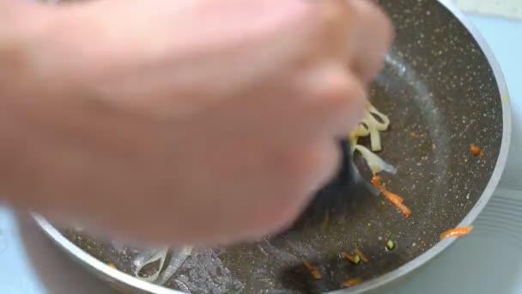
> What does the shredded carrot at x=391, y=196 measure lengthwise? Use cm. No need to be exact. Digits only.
3
